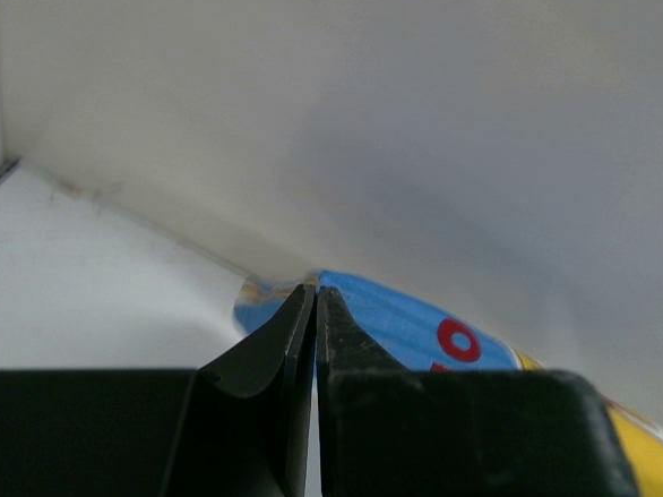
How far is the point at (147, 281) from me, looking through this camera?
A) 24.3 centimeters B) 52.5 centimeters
B

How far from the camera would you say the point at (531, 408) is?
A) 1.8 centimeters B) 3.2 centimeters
B

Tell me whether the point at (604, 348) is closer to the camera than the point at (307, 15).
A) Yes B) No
B

